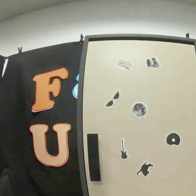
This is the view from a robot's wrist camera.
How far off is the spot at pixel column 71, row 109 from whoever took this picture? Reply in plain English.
From the lens, the spot at pixel column 71, row 109 is about 113.2 cm away.

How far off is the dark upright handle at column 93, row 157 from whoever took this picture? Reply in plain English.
From the lens, the dark upright handle at column 93, row 157 is about 45.2 cm away.

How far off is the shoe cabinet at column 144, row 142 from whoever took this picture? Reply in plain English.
From the lens, the shoe cabinet at column 144, row 142 is about 45.0 cm away.

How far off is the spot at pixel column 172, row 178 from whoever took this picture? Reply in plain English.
From the lens, the spot at pixel column 172, row 178 is about 40.7 cm away.

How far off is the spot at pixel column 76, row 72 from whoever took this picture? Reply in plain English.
From the lens, the spot at pixel column 76, row 72 is about 122.1 cm away.

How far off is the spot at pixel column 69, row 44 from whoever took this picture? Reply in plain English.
From the lens, the spot at pixel column 69, row 44 is about 133.1 cm away.

